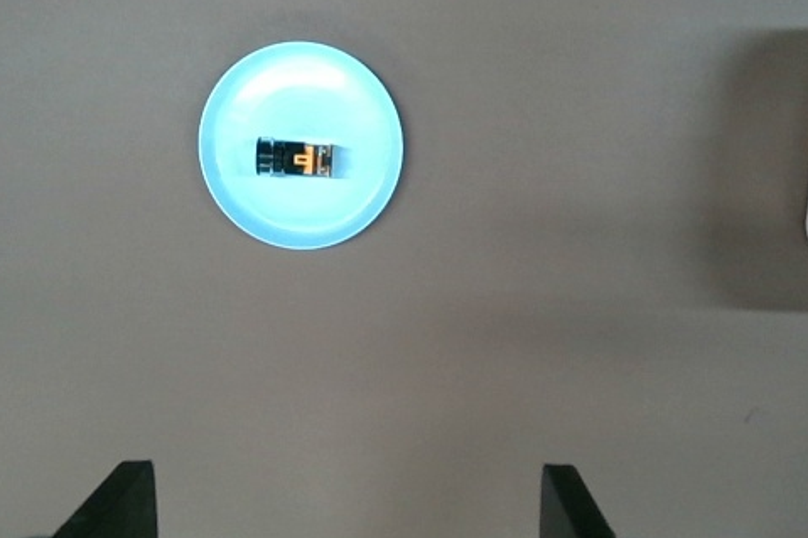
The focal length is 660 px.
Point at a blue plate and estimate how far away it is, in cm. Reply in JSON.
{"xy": [296, 90], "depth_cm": 59.2}
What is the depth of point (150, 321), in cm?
64.4
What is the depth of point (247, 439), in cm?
66.4
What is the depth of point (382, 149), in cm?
59.7
